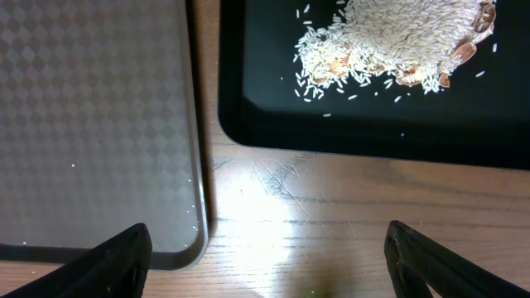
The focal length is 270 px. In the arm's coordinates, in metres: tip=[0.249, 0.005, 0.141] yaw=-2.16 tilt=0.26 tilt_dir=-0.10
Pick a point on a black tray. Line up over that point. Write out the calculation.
Black tray: pixel (462, 125)
Spot straight below the gripper: (284, 153)
Offset right in the picture ~ 0.144 m
Offset up in the picture ~ 0.029 m
Picture right, in the arm's axes = (cos(yaw), sin(yaw)) = (cos(-2.16), sin(-2.16)) = (-0.556, -0.831)
Picture up, in the arm's axes = (-sin(yaw), cos(yaw)) = (0.831, -0.556)
Move = offset right * picture right + offset up * picture up = 0.144 * (-0.556, -0.831) + 0.029 * (0.831, -0.556) = (-0.056, -0.136) m
Goal = tip + move = (0.249, 0.005) + (-0.056, -0.136) = (0.193, -0.131) m
Length of the move = sqrt((-0.056)**2 + (-0.136)**2) = 0.147 m
Lined up already (within 0.02 m)? 0.147 >= 0.02, so no
